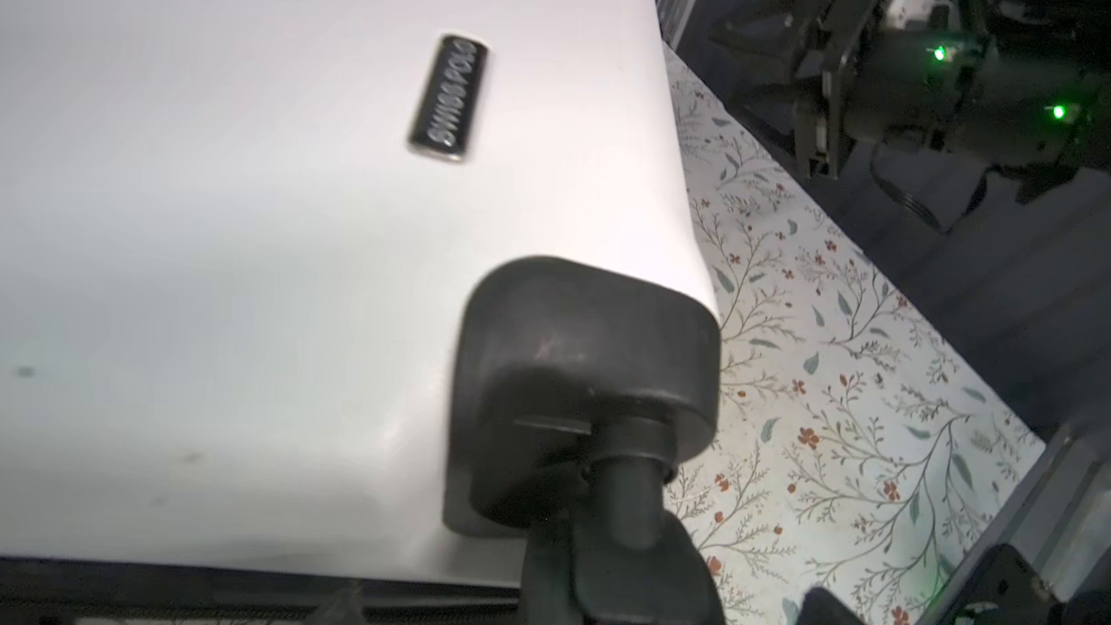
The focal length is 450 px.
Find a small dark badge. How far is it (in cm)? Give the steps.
Position in the image: (441, 127)
Edge pixels: (425, 90), (475, 103)
Span in the image = sqrt((475 - 425)^2 + (103 - 90)^2) = 52 px
Real span: about 1.4 cm
Distance from the camera = focal length * real span / span in the image = 450 * 1.4 / 52 = 12.1 cm
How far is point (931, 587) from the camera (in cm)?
34.2
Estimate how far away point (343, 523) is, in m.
0.10
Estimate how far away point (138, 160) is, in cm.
9.8
